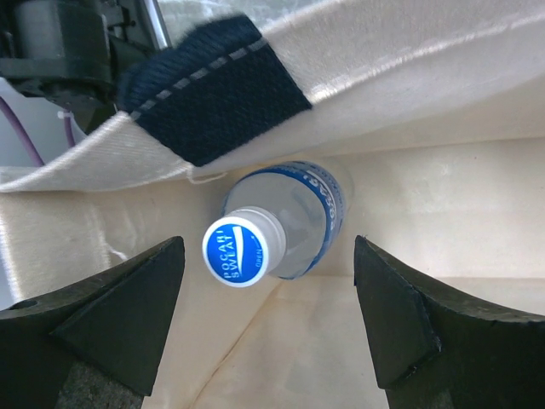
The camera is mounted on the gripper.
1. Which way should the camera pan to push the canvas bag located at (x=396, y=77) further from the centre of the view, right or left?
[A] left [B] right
A
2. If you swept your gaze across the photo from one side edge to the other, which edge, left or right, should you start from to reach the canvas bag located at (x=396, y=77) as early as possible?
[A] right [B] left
A
